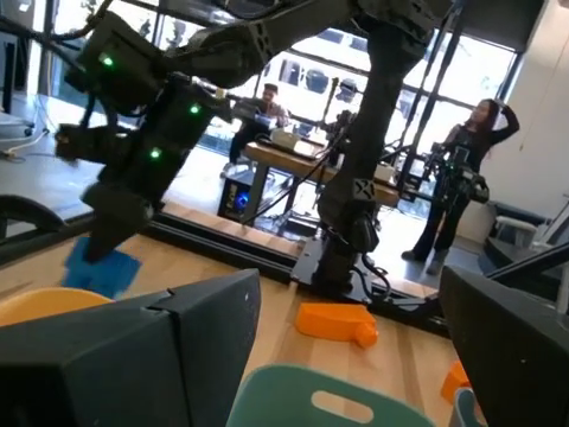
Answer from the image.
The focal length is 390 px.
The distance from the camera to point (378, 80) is 0.5 metres.
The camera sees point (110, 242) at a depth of 0.4 metres.
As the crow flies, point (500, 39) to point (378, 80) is 4.8 metres.
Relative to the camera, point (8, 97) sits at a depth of 3.7 metres.
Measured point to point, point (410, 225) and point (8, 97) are 3.9 metres apart.
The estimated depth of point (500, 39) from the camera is 4.2 metres.
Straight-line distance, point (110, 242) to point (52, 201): 2.6 metres.
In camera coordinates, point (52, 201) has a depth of 2.6 metres.
